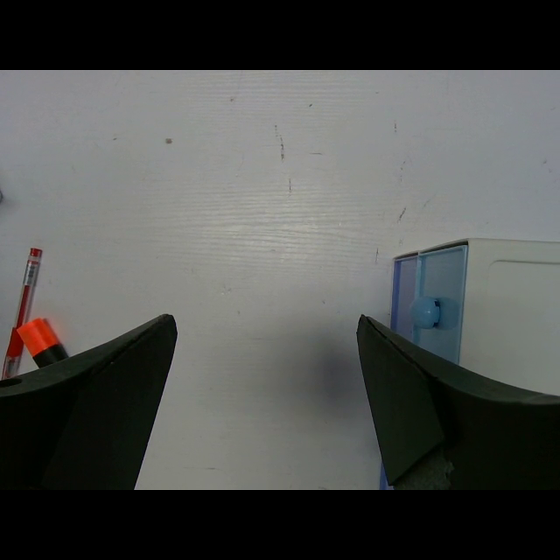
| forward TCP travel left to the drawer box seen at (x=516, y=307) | 1 cm |
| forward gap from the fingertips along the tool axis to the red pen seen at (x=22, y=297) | 13 cm |
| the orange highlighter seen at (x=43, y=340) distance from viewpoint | 34 cm |
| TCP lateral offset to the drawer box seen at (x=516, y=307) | right: 12 cm |
